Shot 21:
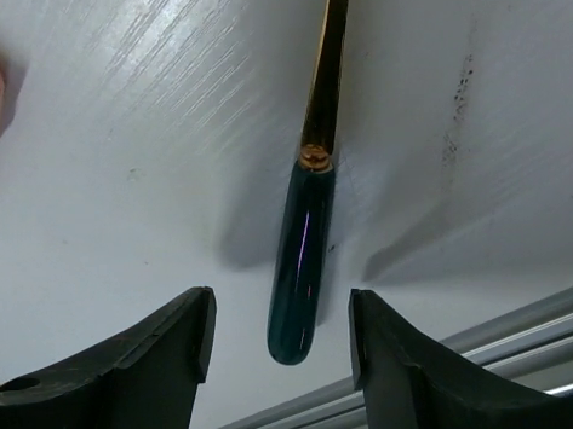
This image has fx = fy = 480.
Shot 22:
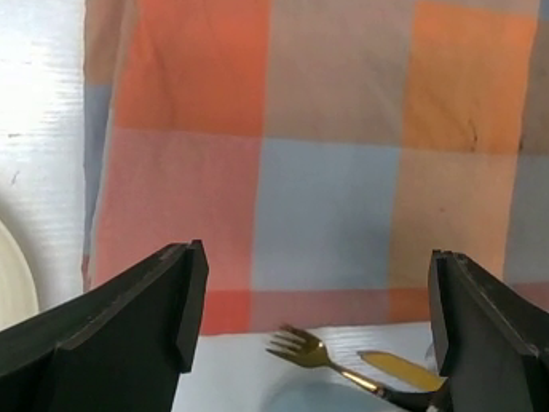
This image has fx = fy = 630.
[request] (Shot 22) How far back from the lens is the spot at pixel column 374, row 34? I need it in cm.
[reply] I'd say 42.0cm.
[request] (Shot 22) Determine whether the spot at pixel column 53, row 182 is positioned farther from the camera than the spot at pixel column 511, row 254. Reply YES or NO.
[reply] NO
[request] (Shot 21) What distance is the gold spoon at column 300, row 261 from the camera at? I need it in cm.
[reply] Somewhere near 14.0cm.
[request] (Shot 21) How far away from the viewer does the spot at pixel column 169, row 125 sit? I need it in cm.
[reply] About 12.5cm.
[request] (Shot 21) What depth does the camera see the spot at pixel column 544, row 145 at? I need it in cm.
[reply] Close to 11.2cm.
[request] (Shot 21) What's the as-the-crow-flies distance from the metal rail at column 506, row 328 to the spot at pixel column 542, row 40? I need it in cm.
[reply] I'd say 10.2cm.
